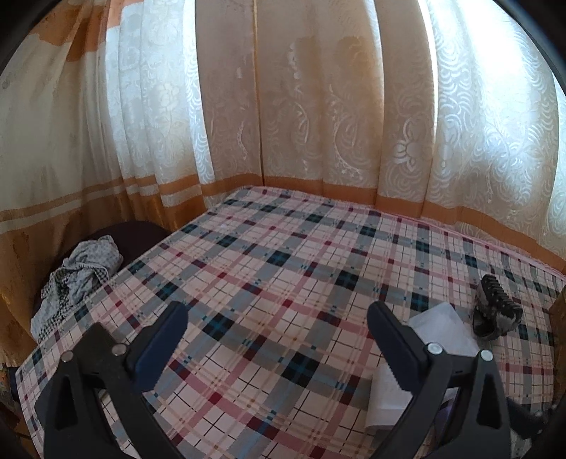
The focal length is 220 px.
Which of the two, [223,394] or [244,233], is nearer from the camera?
[223,394]

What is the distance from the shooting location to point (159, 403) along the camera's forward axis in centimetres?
11.2

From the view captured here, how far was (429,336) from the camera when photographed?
0.411 ft

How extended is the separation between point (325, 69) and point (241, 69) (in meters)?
0.154

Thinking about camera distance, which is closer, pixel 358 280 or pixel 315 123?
pixel 358 280

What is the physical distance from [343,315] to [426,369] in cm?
12.8

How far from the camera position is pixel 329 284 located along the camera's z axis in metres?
0.213

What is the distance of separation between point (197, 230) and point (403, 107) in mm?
360

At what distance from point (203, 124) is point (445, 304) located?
0.479 metres

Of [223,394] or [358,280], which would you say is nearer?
[223,394]

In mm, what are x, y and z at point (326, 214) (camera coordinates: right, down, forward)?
(78, -44, 335)

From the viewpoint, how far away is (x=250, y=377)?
0.138 meters

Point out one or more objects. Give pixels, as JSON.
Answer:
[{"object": "crumpled grey checked cloth", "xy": [80, 279]}]

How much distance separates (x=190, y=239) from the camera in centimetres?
29.8

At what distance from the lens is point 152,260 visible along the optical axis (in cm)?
26.3

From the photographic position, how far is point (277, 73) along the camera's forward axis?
28.4 cm

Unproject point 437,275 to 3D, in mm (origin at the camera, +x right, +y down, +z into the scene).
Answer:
(193, 41, 204)

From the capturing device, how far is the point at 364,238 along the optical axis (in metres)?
0.275
